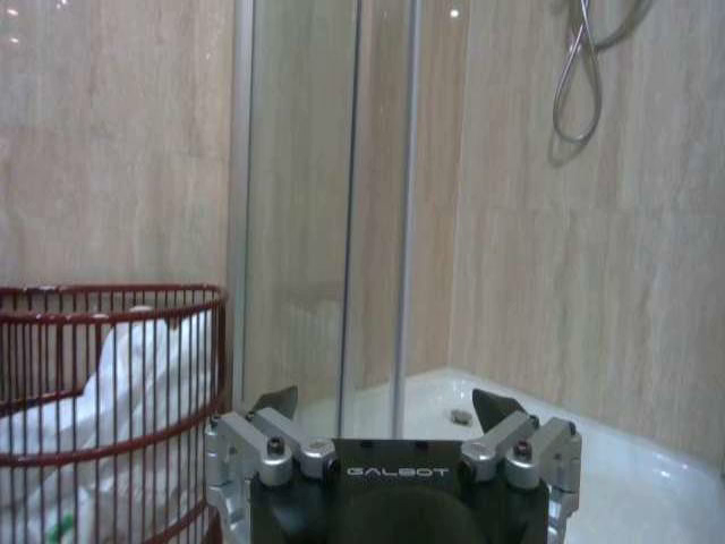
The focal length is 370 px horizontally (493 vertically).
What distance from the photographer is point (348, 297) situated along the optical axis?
0.543 m

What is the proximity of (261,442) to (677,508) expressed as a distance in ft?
3.204

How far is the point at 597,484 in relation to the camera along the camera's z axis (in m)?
0.866

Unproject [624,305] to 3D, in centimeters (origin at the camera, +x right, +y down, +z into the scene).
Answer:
(64.2, 4.8, 95.7)

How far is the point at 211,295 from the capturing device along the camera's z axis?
73.8 cm

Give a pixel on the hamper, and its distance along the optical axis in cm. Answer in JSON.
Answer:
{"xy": [101, 387], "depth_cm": 48.7}

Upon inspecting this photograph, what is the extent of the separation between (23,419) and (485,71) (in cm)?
127.5

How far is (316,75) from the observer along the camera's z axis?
61.4 centimetres

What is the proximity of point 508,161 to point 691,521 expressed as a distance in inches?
30.92

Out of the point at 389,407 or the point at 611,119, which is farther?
the point at 611,119

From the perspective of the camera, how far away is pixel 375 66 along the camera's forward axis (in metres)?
0.518

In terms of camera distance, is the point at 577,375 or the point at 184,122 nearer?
the point at 184,122

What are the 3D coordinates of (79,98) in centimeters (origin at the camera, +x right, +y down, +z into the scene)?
(-47.9, -22.3, 60.0)

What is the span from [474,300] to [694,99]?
2.161 ft

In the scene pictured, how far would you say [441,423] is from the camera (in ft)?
3.421

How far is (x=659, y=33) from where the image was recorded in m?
0.926

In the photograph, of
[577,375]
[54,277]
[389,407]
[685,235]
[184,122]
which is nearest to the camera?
[389,407]

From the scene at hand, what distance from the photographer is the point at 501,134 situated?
1178mm
